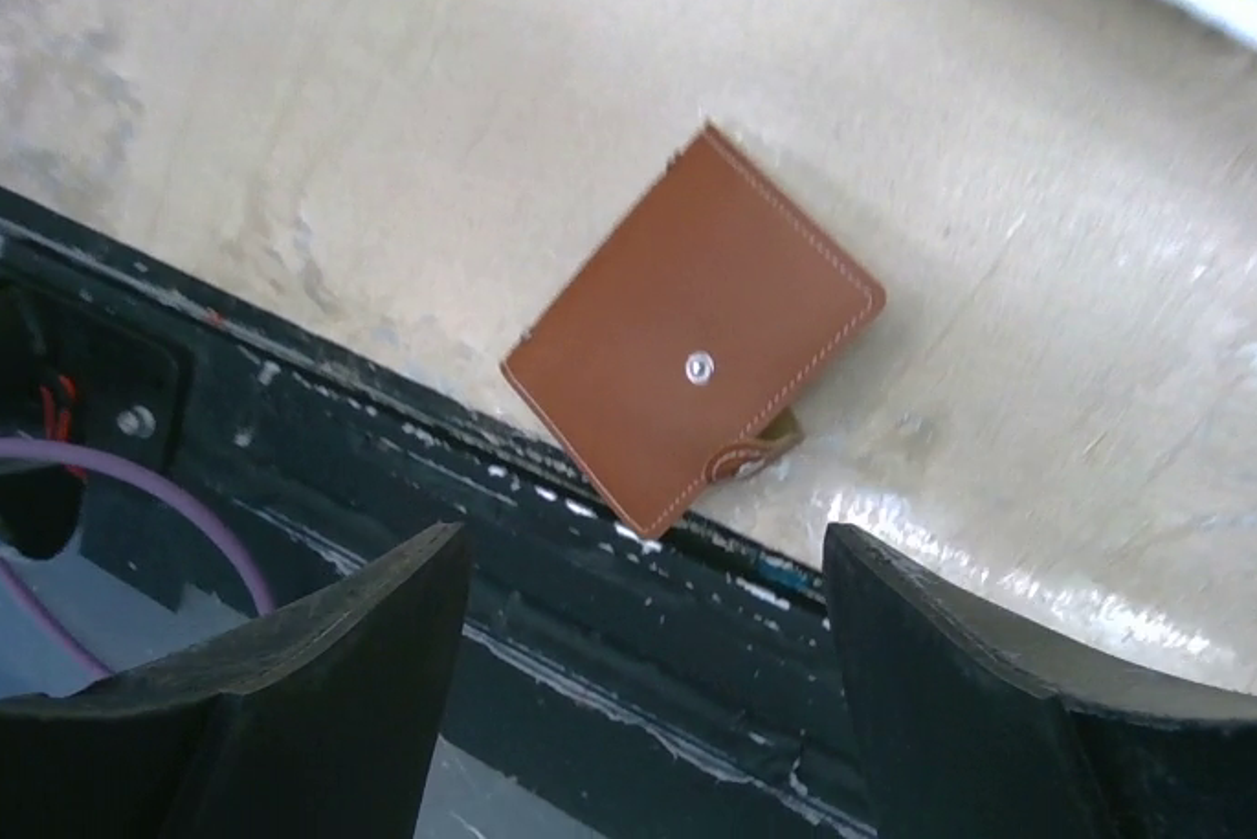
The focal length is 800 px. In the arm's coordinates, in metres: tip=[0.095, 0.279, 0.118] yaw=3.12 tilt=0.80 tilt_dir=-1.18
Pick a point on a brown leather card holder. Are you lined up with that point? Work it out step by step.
Brown leather card holder: pixel (720, 298)
Going straight down, the gripper lands at: (778, 464)
Error right in the picture ≈ -0.013 m
Error up in the picture ≈ 0.051 m
Picture right, in the arm's axes = (cos(yaw), sin(yaw)) = (cos(3.12), sin(3.12)) = (-1.000, 0.022)
Picture up, in the arm's axes = (-sin(yaw), cos(yaw)) = (-0.022, -1.000)
Move = error right × picture right + error up × picture up = -0.013 × (-1.000, 0.022) + 0.051 × (-0.022, -1.000) = (0.012, -0.051) m
Target = tip + move = (0.095, 0.279) + (0.012, -0.051) = (0.107, 0.228) m
Distance to move = √(0.012² + (-0.051)²) = 0.052 m
Lined up (within 0.02 m)? 0.052 ≥ 0.02, so no
